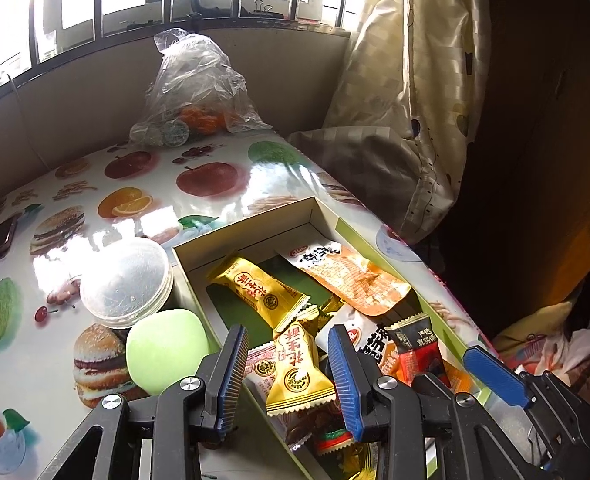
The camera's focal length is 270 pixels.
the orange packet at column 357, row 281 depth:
20.6 centimetres
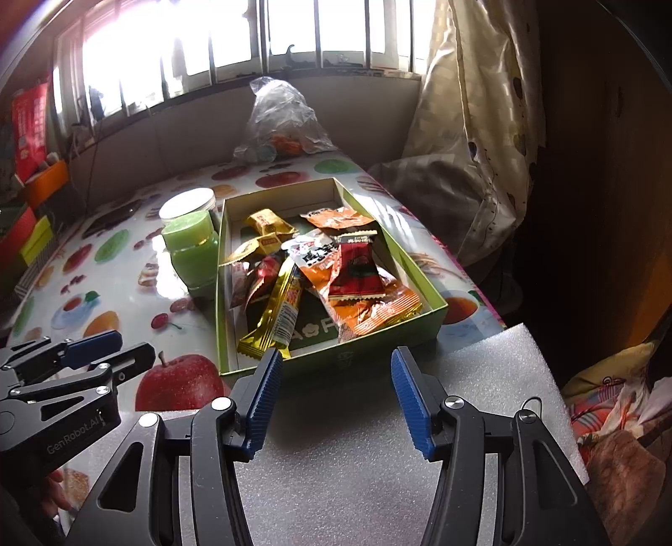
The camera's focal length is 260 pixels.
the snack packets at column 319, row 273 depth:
19.9 centimetres
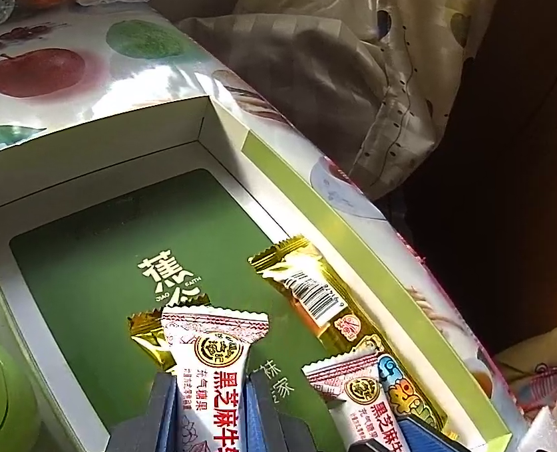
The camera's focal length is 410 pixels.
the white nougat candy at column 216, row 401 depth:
10.5 centimetres
